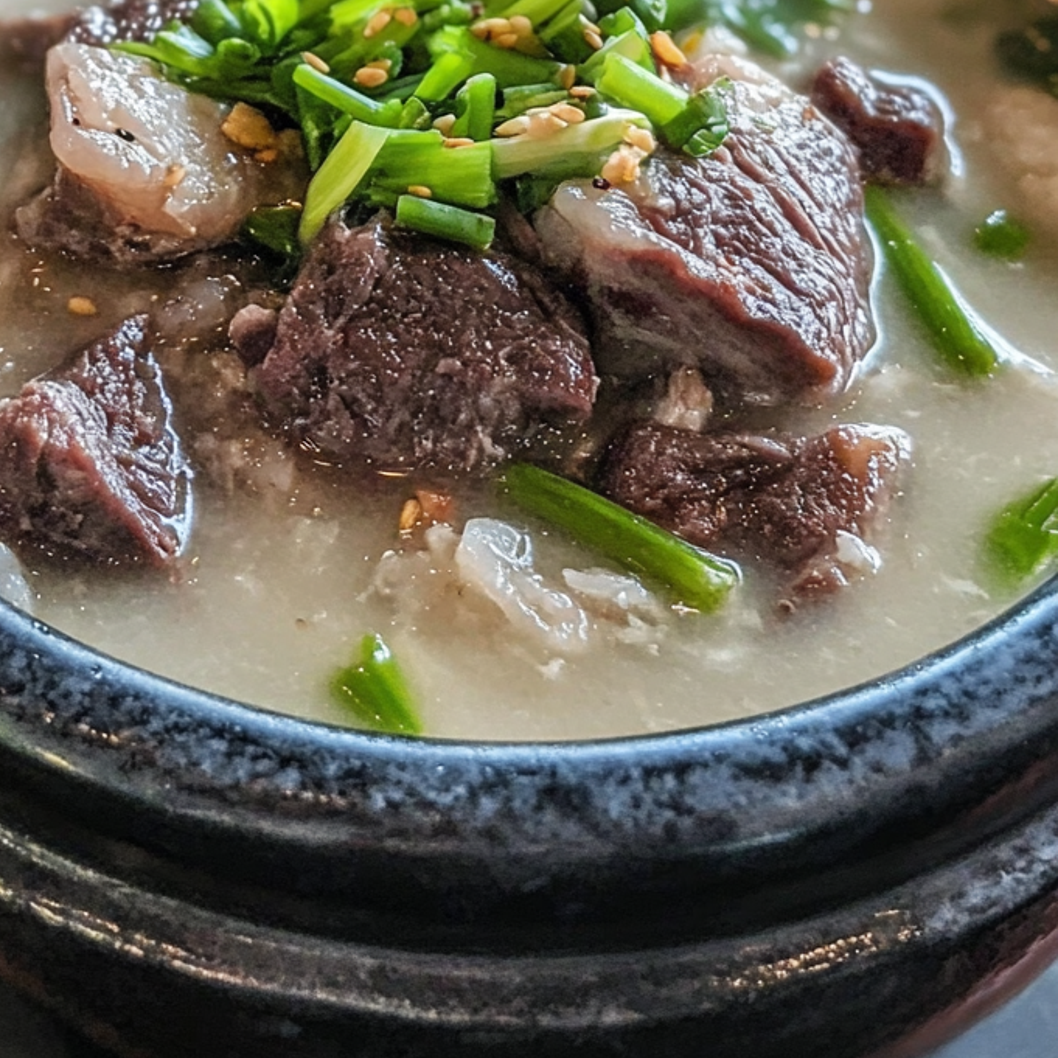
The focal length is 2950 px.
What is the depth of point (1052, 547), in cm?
31.8
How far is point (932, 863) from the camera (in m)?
0.287
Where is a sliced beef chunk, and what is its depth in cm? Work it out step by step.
Position in the image: (418, 354)
Edges: (232, 336), (595, 373)
Size in pixels = √((595 - 232)² + (373 - 336)²) = 365 px
True size ≈ 4.0 cm
Distance = focal length × true size / size in pixels = 2950 × 4.0 / 365 = 32.3 cm
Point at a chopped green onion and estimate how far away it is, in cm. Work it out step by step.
Position in the image: (622, 538)
Edges: (504, 473), (730, 594)
Size in pixels = √((730 - 504)² + (594 - 473)²) = 256 px
True size ≈ 2.8 cm
Distance = focal length × true size / size in pixels = 2950 × 2.8 / 256 = 32.3 cm
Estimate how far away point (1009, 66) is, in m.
0.381
